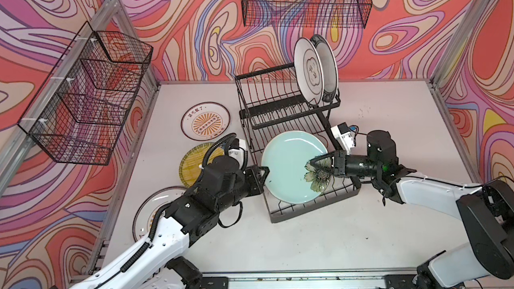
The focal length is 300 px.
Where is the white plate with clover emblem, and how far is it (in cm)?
(309, 68), 87.5 cm
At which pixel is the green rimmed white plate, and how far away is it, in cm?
(319, 41), 86.0 cm
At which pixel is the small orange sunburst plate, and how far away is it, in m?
(203, 121), 1.096 m
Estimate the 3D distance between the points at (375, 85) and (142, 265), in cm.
105.4
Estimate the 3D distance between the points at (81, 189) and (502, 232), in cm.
97.9
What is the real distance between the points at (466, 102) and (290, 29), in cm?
69.6
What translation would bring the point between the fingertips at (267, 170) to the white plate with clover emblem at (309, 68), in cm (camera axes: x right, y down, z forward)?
12.0, -28.5, 8.7
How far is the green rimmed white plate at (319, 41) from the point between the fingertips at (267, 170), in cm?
39.7
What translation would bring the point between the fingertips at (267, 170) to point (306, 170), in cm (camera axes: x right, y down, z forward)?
10.6, 0.6, 2.4
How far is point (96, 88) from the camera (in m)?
0.829
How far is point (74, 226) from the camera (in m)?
0.796
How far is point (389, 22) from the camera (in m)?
1.070
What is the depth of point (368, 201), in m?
0.911
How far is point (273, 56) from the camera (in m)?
1.186
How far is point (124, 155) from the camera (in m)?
1.052
